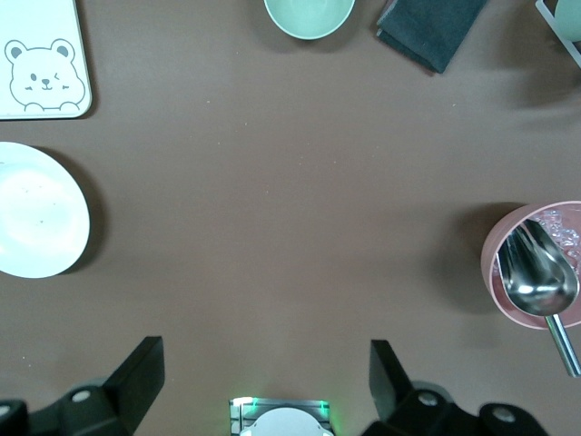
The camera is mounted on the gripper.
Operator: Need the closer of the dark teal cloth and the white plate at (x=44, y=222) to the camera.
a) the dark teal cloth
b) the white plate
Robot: a
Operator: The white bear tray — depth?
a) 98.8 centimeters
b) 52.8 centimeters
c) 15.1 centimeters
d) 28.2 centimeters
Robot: b
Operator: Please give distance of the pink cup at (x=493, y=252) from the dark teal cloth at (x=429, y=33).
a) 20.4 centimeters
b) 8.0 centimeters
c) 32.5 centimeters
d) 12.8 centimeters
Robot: c
